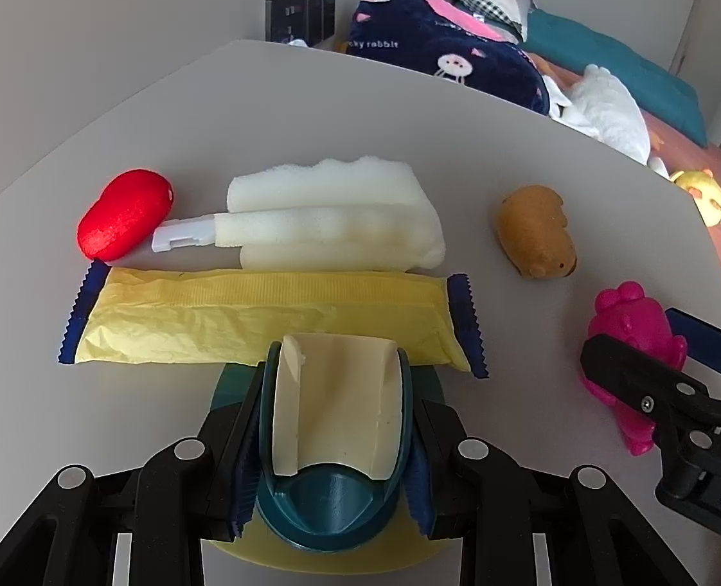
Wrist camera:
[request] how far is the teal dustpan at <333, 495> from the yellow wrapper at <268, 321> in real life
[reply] Around 5.9 centimetres
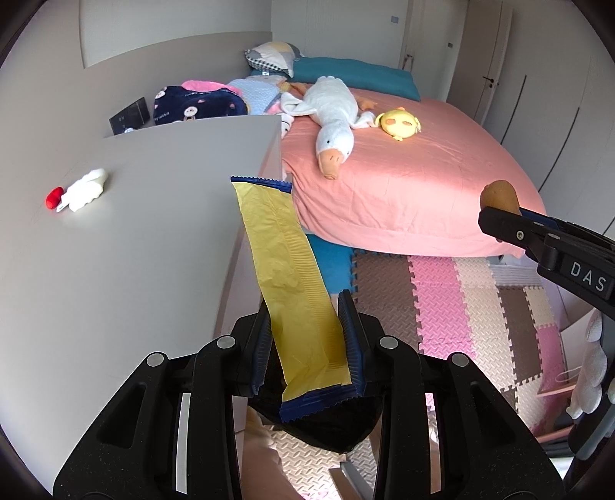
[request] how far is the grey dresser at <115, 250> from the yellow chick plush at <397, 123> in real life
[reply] Around 114.6 centimetres
